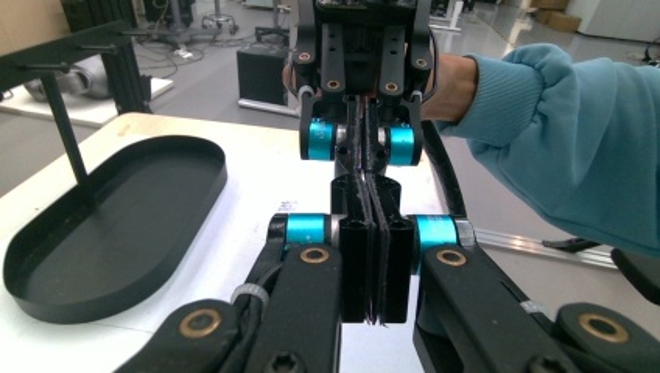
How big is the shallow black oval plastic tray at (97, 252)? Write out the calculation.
Actual size ≈ 28.2 cm
Edges: (25, 310), (221, 152)
Size in pixels = √((221 − 25)² + (310 − 152)²) = 252 px
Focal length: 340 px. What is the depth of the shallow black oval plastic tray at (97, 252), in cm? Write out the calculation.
Distance = focal length × actual size ÷ size in pixels = 340 × 28.2 ÷ 252 = 38.0 cm
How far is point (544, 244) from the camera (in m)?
1.280
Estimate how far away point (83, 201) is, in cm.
40.7
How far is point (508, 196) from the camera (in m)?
1.540
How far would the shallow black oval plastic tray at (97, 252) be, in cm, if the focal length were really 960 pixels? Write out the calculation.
Distance = focal length × actual size ÷ size in pixels = 960 × 28.2 ÷ 252 = 107.4 cm
